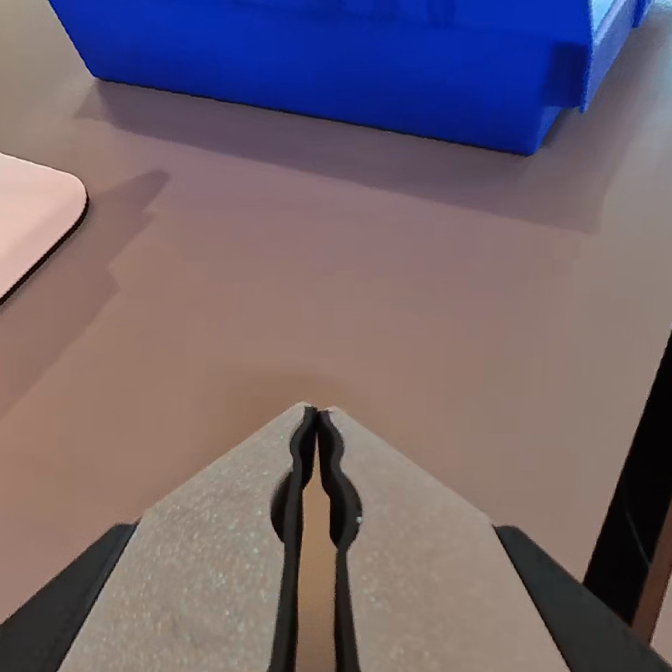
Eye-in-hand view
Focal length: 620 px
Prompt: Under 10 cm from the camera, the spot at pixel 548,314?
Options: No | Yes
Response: No

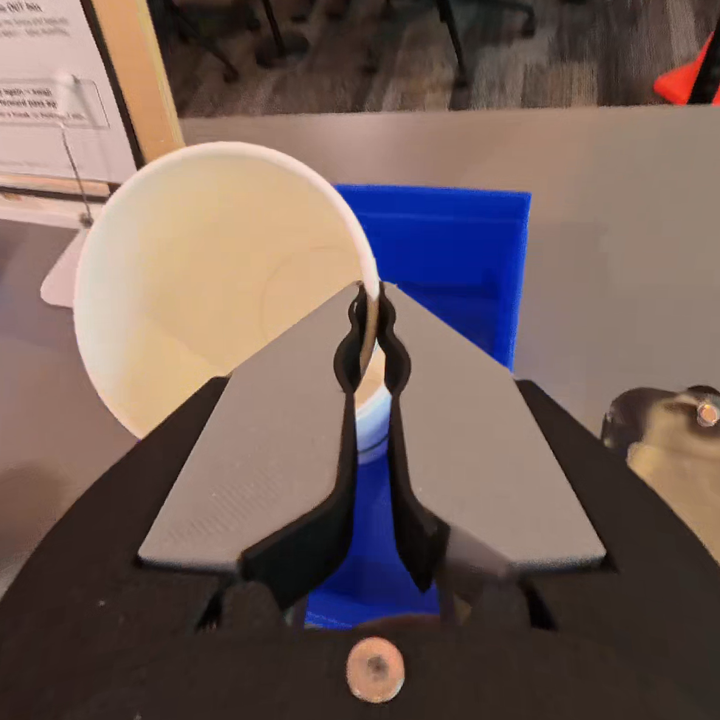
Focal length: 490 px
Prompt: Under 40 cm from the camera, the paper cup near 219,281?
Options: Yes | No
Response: Yes

